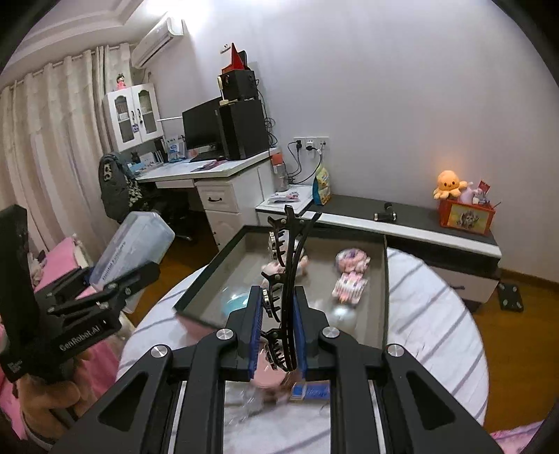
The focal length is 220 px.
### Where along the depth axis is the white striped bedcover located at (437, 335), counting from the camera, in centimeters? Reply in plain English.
From the viewpoint of this photo, the white striped bedcover located at (437, 335) is 21.4cm away.

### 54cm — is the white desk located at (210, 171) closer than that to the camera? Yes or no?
no

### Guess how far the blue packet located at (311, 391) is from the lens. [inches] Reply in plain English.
From the lens, the blue packet located at (311, 391) is about 7.7in away.

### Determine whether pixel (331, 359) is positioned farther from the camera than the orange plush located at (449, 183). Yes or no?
no

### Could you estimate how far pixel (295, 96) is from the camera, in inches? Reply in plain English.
The range from the camera to pixel (295, 96) is 45.6in.

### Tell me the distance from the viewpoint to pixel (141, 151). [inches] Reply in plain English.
The camera is separated from pixel (141, 151) by 77.2in.

